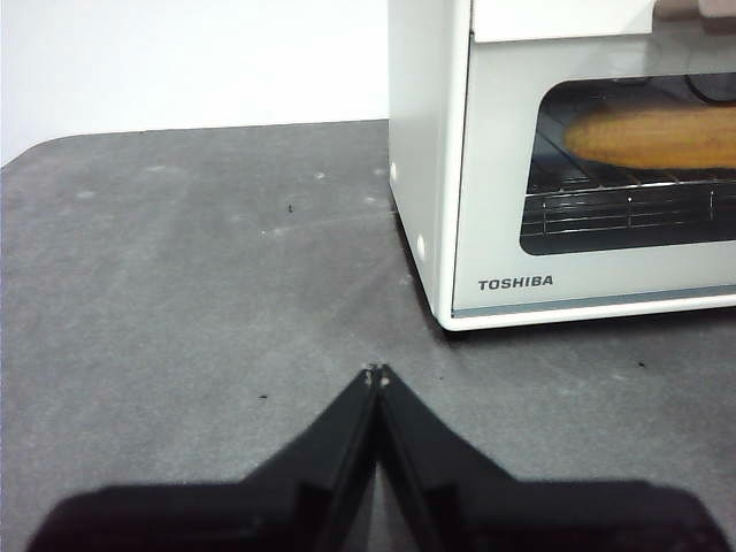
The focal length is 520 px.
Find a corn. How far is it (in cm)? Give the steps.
Pixel: (679, 137)
Edge pixels: (649, 107), (651, 168)
Span in pixels = sqrt((651 - 649)**2 + (168 - 107)**2) = 61 px
Real span ~ 3.0 cm
Depth = focal length * real span / span in pixels = 520 * 3.0 / 61 = 25.6 cm
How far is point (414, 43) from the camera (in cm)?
28.8
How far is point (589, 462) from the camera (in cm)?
24.6
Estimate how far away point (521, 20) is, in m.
0.205
